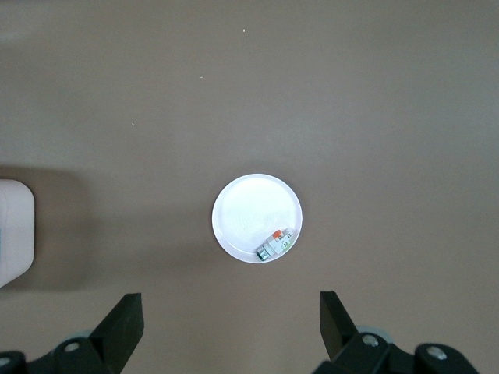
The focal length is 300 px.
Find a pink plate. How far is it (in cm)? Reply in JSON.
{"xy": [250, 207], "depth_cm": 62.8}
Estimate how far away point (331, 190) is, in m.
0.634
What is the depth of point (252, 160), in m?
0.623
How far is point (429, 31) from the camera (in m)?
0.620
